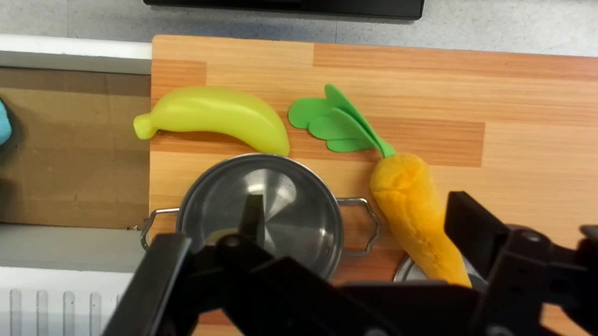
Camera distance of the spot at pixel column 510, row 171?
Approx. 0.241 meters
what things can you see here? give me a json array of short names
["toy banana", "plush carrot", "metal pot", "wooden board", "cardboard box or tray", "black gripper"]
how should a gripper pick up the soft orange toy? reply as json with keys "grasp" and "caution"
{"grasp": "close the fingers gently around the thick orange body", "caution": "avoid pulling on the thin green leaves"}
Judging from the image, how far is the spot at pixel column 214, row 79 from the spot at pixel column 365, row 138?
Approx. 0.110 meters
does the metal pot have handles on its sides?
yes, it does
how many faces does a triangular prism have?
five faces
